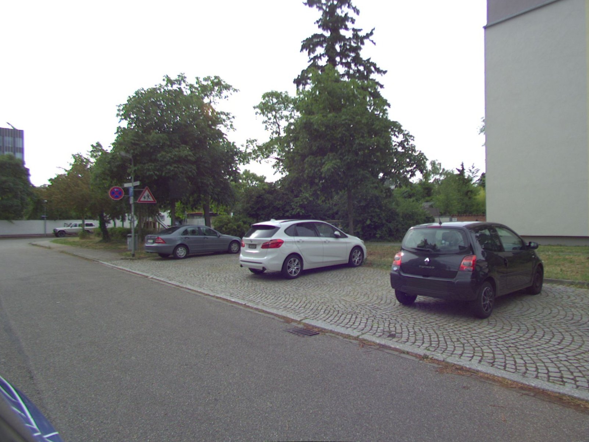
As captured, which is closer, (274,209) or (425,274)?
(425,274)

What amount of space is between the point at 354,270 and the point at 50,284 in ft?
27.2

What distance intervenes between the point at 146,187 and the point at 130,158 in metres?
3.09

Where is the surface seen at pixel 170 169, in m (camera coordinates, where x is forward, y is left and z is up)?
(16.18, 5.34, 2.17)

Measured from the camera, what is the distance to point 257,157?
2691 centimetres

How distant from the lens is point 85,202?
2534cm

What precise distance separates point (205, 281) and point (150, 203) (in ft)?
28.2

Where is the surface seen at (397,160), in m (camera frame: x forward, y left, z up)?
(13.28, -3.78, 2.17)

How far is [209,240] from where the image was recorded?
55.0 ft

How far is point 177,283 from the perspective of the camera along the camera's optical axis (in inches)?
404

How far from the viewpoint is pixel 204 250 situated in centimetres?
1655

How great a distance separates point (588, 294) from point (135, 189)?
18.6 metres

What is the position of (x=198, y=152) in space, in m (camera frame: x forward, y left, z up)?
(17.95, 4.60, 3.22)

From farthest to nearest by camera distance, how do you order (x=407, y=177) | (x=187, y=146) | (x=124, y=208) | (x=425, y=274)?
(x=124, y=208)
(x=187, y=146)
(x=407, y=177)
(x=425, y=274)

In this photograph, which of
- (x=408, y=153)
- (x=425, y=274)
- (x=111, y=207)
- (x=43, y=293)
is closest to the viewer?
(x=425, y=274)

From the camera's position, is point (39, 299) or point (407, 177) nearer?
point (39, 299)

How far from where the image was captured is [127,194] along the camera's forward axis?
64.4ft

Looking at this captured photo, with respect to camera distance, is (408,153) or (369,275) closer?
(369,275)

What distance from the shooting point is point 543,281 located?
278 inches

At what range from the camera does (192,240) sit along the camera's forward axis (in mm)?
16127

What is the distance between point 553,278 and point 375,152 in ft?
25.6

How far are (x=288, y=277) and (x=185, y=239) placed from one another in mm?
7770

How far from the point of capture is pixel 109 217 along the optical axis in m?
26.4
